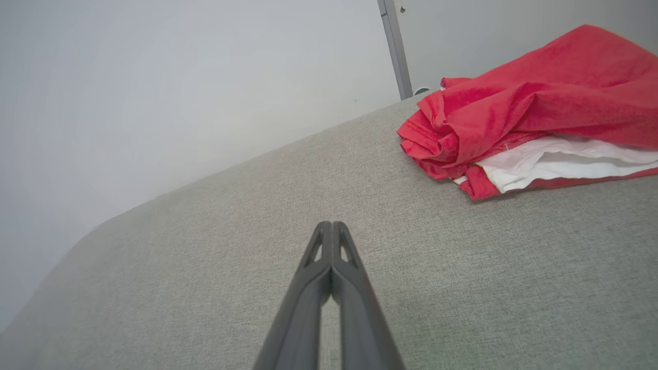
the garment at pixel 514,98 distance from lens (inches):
8
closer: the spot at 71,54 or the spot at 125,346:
spot at 125,346
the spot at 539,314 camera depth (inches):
6
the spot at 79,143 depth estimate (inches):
25
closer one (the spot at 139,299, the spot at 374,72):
spot at 139,299
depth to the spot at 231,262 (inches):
10
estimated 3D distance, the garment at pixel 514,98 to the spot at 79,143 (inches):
36
